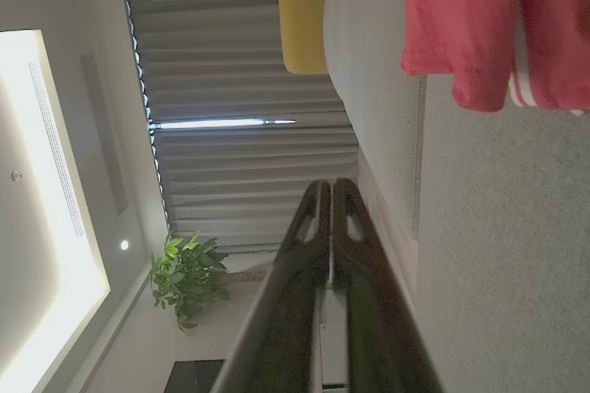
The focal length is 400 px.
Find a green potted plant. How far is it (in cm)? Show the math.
Pixel: (186, 270)
Endpoints: (151, 286), (223, 278)
Apparent size = √((223 − 151)² + (286 − 278)²) = 72 px
Physical size ≈ 59.8 cm
Distance = focal length × physical size / apparent size = 400 × 59.8 / 72 = 332.2 cm
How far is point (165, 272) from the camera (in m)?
3.418
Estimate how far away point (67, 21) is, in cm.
297.6
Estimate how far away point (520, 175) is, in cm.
20.5
